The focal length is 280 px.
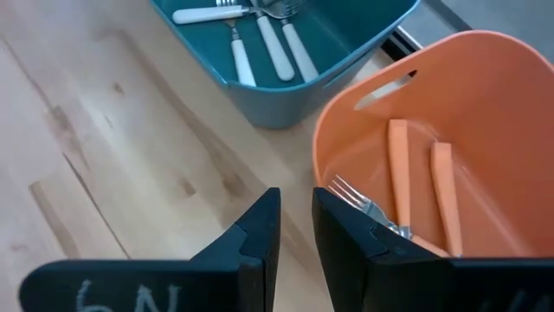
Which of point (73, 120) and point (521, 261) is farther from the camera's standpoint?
point (73, 120)

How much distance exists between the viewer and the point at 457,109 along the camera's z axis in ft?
0.877

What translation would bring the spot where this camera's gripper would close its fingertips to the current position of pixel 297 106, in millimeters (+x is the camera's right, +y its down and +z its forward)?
(7, -59, 123)

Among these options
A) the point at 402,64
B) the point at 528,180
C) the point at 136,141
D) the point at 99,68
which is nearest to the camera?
the point at 402,64

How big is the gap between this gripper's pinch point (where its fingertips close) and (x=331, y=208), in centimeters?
2.3

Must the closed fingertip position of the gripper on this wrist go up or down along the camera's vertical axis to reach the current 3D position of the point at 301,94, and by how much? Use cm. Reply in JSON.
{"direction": "up", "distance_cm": 6.2}

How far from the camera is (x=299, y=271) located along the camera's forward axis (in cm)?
26.6

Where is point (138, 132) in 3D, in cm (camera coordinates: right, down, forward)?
(-14.8, -2.5, 30.2)

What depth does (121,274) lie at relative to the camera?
0.109ft

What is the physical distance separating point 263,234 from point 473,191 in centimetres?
29.7

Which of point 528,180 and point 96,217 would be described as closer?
point 528,180

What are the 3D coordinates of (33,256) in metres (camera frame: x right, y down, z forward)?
(-0.229, 0.095, 0.264)

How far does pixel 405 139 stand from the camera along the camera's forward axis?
29.0 centimetres

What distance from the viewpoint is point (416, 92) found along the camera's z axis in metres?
0.253

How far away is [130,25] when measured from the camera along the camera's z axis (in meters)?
0.341

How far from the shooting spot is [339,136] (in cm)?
25.5

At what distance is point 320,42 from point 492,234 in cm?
26.9

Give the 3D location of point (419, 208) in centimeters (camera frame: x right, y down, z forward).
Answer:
(14.2, 5.3, 27.9)

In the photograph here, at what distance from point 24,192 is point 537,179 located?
0.474m

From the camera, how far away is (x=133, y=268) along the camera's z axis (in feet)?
0.109

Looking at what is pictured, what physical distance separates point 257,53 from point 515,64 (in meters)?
0.239

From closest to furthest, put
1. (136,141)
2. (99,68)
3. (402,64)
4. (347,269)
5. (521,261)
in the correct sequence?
1. (521,261)
2. (347,269)
3. (402,64)
4. (136,141)
5. (99,68)

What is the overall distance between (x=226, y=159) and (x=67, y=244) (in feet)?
0.562

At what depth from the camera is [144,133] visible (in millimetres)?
302

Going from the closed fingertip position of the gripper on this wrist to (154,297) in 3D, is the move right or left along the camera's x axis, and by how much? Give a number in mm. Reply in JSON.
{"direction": "left", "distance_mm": 25}

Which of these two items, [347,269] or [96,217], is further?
[96,217]

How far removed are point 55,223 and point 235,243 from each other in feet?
0.973
